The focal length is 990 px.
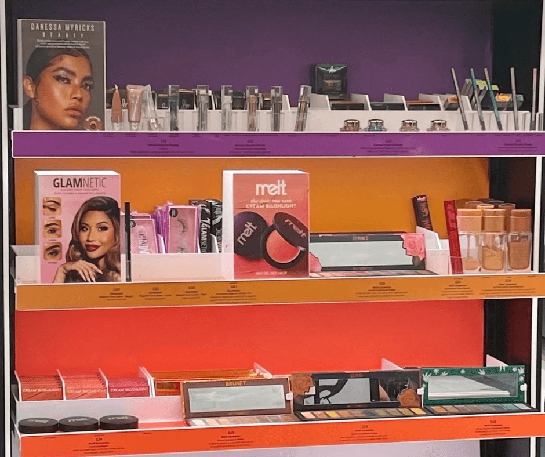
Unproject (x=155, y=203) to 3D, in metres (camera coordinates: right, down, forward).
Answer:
(-0.41, -0.09, 3.47)

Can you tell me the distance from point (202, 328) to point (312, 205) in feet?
1.96

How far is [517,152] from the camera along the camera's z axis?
323 centimetres

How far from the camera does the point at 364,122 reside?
3.34m

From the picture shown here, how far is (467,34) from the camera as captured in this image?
3.59 m

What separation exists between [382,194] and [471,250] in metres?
0.46

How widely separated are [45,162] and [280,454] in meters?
1.35

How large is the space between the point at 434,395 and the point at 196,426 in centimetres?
84

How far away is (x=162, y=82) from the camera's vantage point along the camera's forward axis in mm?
3412

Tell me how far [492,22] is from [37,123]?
5.48 feet

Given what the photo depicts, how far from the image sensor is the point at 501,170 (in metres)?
3.67

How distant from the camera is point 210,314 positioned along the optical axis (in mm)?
3584

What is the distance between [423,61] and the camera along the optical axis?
3.58 metres

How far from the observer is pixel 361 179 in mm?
3613

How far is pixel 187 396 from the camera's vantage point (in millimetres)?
3193

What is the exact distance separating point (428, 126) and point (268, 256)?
72 centimetres

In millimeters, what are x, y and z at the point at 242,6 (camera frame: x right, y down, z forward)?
(-105, -768, 3447)

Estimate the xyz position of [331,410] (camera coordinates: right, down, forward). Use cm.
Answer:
(20, 60, 330)
